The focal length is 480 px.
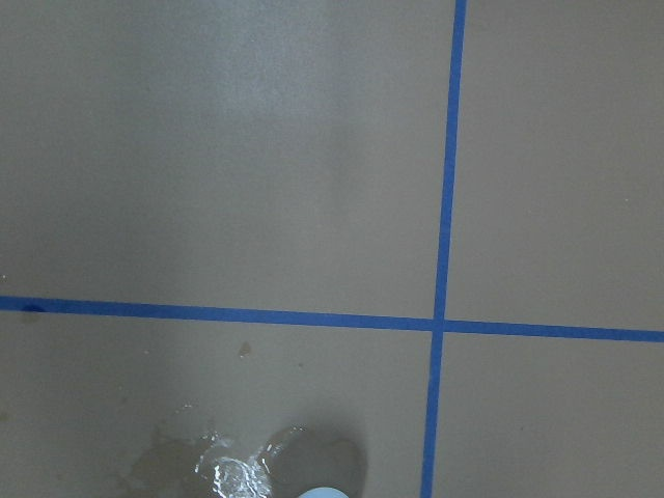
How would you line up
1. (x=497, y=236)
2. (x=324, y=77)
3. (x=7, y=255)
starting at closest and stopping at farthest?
(x=7, y=255) → (x=324, y=77) → (x=497, y=236)

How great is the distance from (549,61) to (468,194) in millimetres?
145

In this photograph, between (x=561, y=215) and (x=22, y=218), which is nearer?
(x=22, y=218)

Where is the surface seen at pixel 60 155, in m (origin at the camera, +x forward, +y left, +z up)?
(0.342, 0.195, 0.066)

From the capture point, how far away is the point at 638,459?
0.428 meters

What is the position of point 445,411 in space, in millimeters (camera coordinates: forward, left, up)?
(393, -93, -135)

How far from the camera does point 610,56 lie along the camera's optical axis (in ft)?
1.435

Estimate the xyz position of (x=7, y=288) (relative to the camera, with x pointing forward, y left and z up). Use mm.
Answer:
(332, 226, -29)

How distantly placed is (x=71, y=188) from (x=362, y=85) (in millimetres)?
235

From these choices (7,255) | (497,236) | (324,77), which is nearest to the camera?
(7,255)

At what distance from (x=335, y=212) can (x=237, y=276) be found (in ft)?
0.301

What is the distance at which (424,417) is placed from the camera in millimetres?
389

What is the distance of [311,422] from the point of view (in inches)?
14.58

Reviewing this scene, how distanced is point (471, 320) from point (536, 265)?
0.253 feet

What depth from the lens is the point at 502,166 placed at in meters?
0.412

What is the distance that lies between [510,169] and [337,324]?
20.0cm

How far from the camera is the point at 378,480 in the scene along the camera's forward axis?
37.9 cm

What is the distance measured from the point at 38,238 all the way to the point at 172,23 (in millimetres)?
186

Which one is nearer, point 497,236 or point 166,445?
point 166,445

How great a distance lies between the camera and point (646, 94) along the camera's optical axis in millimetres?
444

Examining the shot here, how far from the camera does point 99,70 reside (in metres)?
0.350

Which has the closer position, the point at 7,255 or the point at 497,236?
the point at 7,255

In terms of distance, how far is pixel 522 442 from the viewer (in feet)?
1.330
